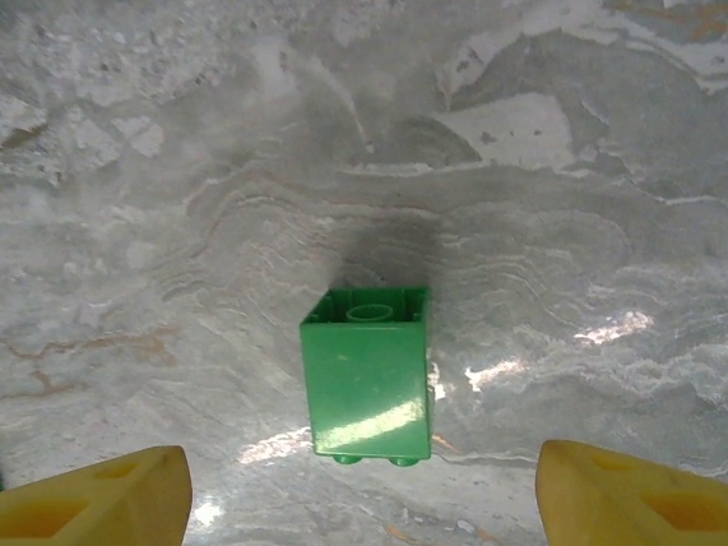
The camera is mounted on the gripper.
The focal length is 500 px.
Question: How much farther than the green brick at <366, 375> is the spot at pixel <202, 485> from the camera (millimeters)? Number only.
Answer: 56

Question: How far does the camera sit from the spot at pixel <125, 281> (millimeters)? Number only.
Answer: 166

Question: Between the green brick at <366, 375> and the tabletop at <140, 165>, how far is it (millimeters)? Number only.
Answer: 97

Question: i need the depth for the tabletop at <140, 165>
Use millimeters. Number only.
Answer: 155

Question: Guess how far the spot at pixel <606, 322> is from the lens. Use millimeters. Number only.
Answer: 144

Question: In this picture, how far from the camera is the spot at pixel <297, 329> (millimeters)? Number only.
Answer: 160

